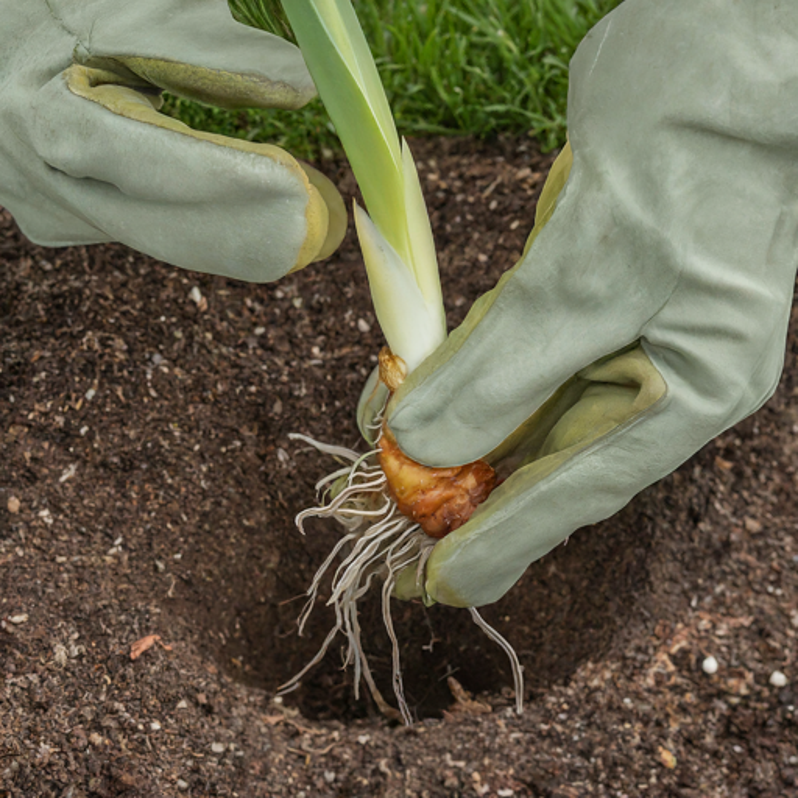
Of the two, the spot at column 524, row 276 and the spot at column 708, row 529, the one nearest the camera is the spot at column 524, row 276.
Straight-line distance, the glove finger seen at column 535, row 326 to the spot at column 524, row 276: 0.6 in.
The actual distance between the spot at column 19, row 134 and the spot at column 605, row 479 is close to 7.3 in.
The distance between the camera and the glove finger seen at column 535, row 326 comes out to 13.4 in.
